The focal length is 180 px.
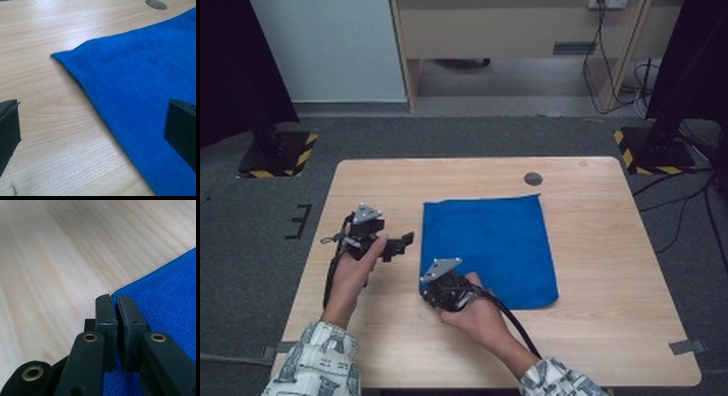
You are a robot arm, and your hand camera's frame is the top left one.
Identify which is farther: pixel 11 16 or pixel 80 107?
pixel 11 16

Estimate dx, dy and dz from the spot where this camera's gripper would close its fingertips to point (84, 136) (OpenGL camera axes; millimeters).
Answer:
(-7, -29, -59)

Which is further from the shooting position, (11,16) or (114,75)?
(11,16)

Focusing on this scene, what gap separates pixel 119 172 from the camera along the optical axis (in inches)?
6.27

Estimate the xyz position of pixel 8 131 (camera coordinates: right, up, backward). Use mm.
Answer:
(-43, -16, -79)

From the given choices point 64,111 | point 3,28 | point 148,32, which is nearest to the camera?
point 64,111

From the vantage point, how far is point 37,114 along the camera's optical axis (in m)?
0.17

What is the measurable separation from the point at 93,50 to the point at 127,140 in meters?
0.13

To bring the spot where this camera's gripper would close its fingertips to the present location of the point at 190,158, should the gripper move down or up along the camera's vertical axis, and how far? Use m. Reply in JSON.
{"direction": "down", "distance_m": 0.021}

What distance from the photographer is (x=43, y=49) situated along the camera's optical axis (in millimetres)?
235

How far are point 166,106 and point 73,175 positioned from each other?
0.444 ft

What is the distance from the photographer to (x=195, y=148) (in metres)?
0.09

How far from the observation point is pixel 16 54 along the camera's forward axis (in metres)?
0.22

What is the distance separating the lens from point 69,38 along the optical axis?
26.4cm

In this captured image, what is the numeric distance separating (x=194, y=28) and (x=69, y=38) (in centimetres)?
24.0

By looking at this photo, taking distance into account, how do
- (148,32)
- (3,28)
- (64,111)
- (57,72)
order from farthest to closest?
(148,32) → (3,28) → (57,72) → (64,111)

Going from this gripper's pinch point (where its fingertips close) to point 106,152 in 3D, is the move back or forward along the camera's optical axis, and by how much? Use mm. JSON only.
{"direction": "forward", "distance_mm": 54}

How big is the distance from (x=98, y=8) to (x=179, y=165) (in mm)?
296

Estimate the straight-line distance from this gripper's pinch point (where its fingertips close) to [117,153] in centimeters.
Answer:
7.6

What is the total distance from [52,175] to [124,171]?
0.207ft

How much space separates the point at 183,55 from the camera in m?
0.30

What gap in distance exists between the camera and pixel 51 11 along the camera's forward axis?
300 mm

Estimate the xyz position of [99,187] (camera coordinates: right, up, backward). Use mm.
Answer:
(1, -74, -147)

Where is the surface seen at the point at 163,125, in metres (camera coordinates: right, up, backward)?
(0.070, -0.030, -0.202)

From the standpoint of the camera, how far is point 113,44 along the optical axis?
265 mm

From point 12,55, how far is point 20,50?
0.040 ft

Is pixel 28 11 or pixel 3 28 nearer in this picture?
pixel 3 28
